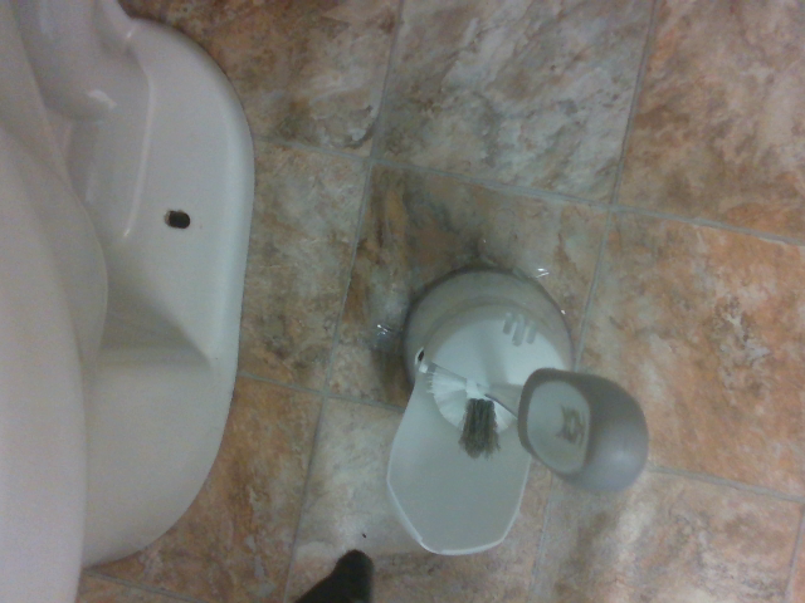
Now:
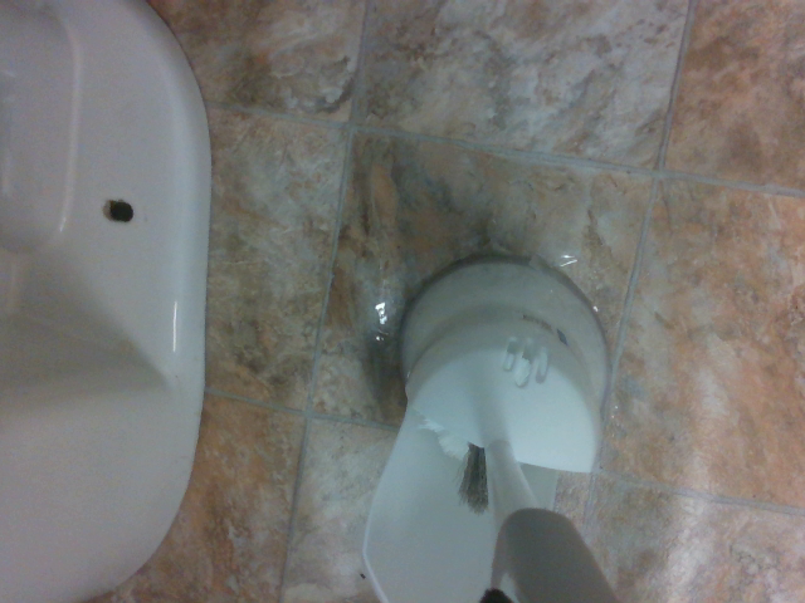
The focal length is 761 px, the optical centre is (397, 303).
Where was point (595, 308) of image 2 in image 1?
[563, 311]
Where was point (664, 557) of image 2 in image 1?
[616, 518]
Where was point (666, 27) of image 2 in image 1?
[619, 95]
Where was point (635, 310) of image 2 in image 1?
[594, 314]
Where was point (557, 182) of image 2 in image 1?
[534, 211]
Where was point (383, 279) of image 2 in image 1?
[392, 283]
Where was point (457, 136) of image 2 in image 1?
[456, 171]
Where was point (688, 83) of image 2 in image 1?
[635, 138]
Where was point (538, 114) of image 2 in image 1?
[521, 157]
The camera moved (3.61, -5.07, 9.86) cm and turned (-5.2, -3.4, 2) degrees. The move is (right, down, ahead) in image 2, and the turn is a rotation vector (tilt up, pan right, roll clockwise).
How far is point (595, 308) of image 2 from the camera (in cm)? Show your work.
In image 1: (563, 311)
Lens distortion: small
Without the rotation = (563, 311) rotated by (5.2, 3.4, -2) degrees = (611, 235)
Disparity in y = 235 − 308 = -73 px
Pixels from centre = 235 − 303 = -68 px
Depth = (focal length × move down − pixels from centre × move ahead) ÷ disparity = (761 × (-5.07) − (-68) × 9.86) ÷ (-73) = (-3858.27 − (-670.48)) ÷ (-73) = -3187.79 ÷ (-73) = 43.7 cm
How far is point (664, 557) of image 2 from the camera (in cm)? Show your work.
In image 1: (616, 518)
Lens distortion: small
Without the rotation = (616, 518) rotated by (5.2, 3.4, -2) degrees = (667, 440)
Disparity in y = 440 − 557 = -117 px
Pixels from centre = 440 − 303 = 137 px
Depth = (focal length × move down − pixels from centre × move ahead) ÷ disparity = (761 × (-5.07) − 137 × 9.86) ÷ (-117) = (-3858.27 − 1350.82) ÷ (-117) = -5209.09 ÷ (-117) = 44.5 cm
